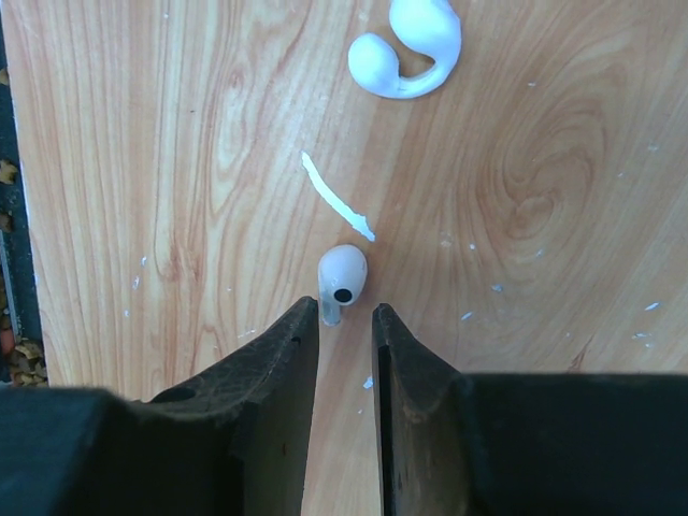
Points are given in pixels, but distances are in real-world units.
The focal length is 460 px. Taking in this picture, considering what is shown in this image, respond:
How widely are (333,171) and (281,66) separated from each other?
1.28 inches

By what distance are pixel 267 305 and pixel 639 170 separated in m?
0.123

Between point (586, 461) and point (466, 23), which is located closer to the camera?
point (586, 461)

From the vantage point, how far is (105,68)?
0.457 ft

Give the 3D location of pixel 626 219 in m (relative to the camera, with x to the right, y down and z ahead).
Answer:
(0.079, -0.011, 0.125)

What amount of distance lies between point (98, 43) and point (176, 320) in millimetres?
97

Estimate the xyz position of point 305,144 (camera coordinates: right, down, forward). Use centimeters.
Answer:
(-1.1, -3.3, 13.6)

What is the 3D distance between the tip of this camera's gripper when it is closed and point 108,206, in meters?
0.090

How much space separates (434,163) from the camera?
0.426 ft

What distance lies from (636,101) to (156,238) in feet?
0.498

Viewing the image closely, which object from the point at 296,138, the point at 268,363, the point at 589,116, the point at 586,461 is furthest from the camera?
the point at 296,138

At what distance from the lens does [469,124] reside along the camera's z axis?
0.403 feet

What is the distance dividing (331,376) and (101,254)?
0.096 m

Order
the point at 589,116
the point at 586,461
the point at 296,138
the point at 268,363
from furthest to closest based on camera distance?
1. the point at 296,138
2. the point at 589,116
3. the point at 268,363
4. the point at 586,461

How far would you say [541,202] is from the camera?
12.8cm

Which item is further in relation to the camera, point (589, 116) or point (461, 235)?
point (461, 235)

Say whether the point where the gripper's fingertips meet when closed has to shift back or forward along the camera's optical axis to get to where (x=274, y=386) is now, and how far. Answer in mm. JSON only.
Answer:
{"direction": "back", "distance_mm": 65}

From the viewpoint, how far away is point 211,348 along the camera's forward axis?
0.182 m

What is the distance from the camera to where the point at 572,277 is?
0.136 metres

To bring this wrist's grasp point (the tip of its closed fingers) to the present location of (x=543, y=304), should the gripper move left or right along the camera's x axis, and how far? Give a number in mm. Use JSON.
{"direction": "right", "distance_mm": 62}

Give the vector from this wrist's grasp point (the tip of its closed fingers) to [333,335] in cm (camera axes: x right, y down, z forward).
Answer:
(-0.3, 1.1, 1.6)

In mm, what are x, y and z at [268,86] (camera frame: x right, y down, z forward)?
(-21, -48, 131)

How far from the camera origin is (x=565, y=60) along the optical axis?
0.364 feet

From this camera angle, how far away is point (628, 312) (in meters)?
0.137

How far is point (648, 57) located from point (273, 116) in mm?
98

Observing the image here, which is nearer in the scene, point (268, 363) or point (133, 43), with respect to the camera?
point (268, 363)

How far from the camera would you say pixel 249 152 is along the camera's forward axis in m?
0.141
